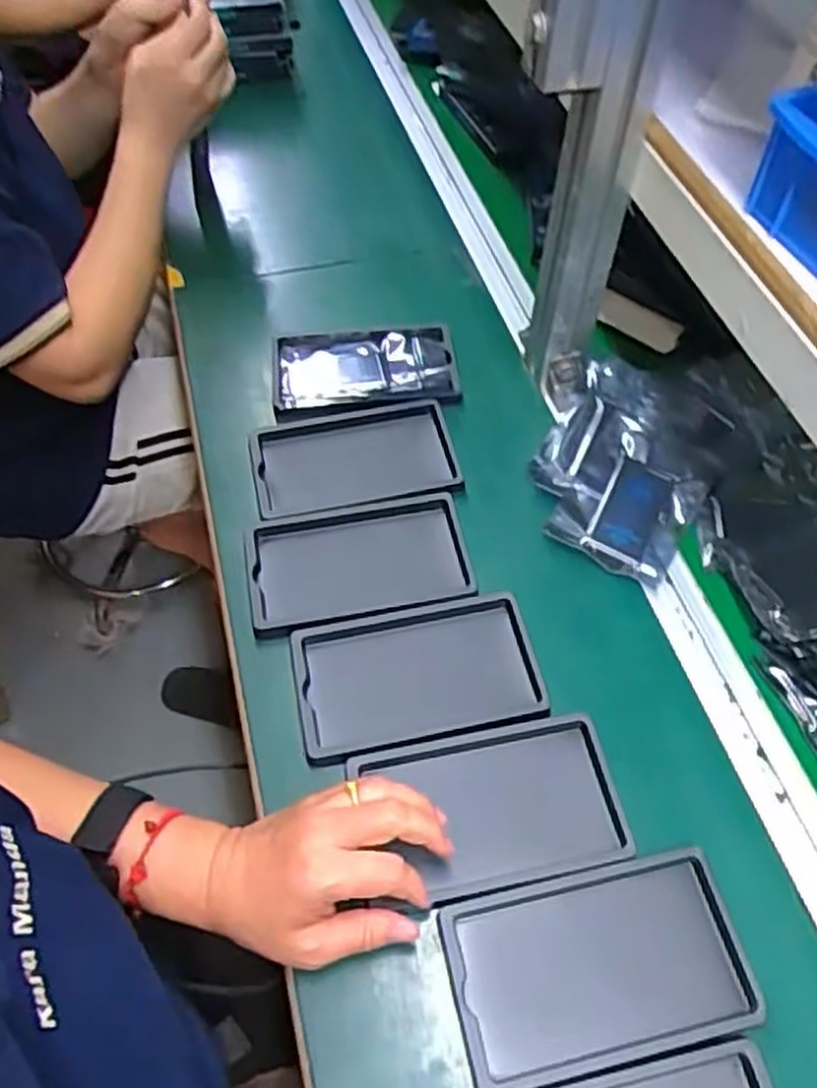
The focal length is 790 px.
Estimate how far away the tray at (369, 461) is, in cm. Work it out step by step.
Edge pixels: (253, 477), (451, 443)
Real size ~ 16.0 cm
Size in the image = sqrt((451 - 253)**2 + (477 - 443)**2) = 201 px
Depth = focal length * real size / size in the image = 790 * 16.0 / 201 = 62.9 cm
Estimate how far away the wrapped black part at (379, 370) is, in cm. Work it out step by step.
Edge pixels: (275, 378), (455, 365)
Real size ~ 15.9 cm
Size in the image = sqrt((455 - 275)**2 + (378 - 365)**2) = 180 px
Depth = focal length * real size / size in the image = 790 * 15.9 / 180 = 69.8 cm
